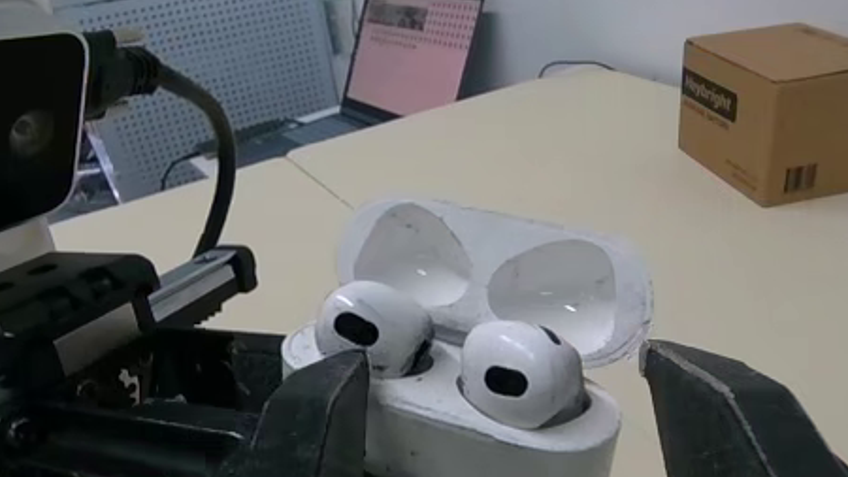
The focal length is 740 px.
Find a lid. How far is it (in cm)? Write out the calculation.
Location: (477, 266)
Opposite edges: (340, 249), (650, 313)
Span in pixels = sqrt((650 - 340)^2 + (313 - 249)^2) = 317 px
Physical span: about 5.5 cm
Depth = focal length * physical span / span in pixels = 740 * 5.5 / 317 = 12.8 cm
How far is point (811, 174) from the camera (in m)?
0.564
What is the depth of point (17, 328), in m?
0.131
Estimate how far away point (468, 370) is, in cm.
10.7
